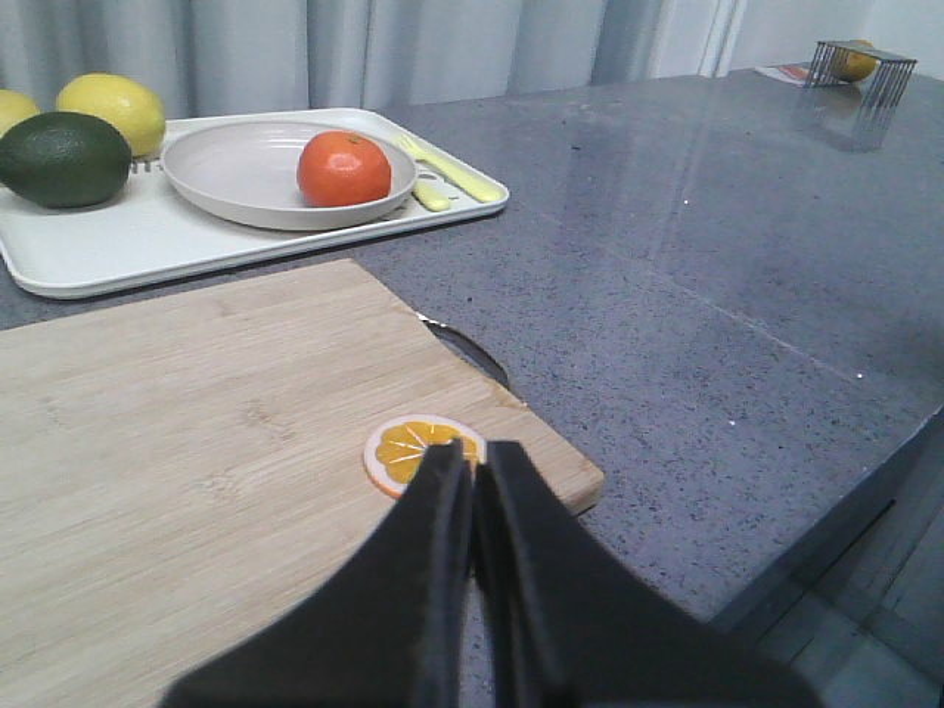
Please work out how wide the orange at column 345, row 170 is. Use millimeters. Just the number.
68
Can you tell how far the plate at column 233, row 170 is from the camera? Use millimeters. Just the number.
620
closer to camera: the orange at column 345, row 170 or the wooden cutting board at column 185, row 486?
wooden cutting board
